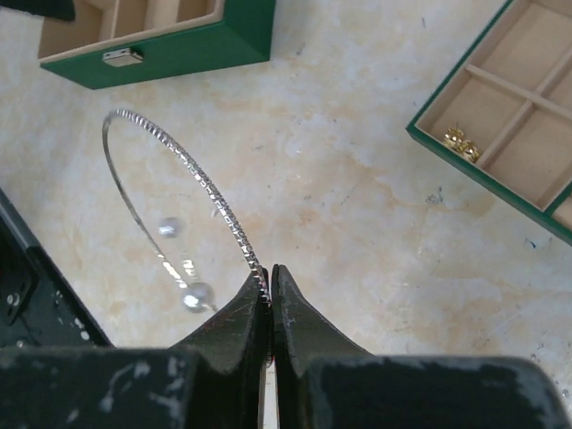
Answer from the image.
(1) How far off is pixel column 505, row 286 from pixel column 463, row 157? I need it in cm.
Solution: Measured in 3D, the distance from pixel column 463, row 157 to pixel column 505, row 286 is 7.6 cm.
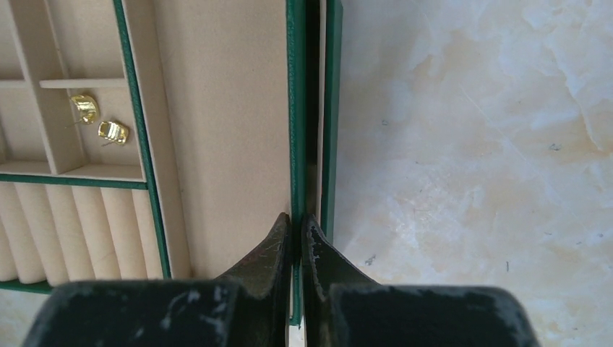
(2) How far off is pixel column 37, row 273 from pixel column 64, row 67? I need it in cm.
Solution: Measured in 3D, the distance from pixel column 64, row 67 to pixel column 37, row 273 is 12.9 cm.
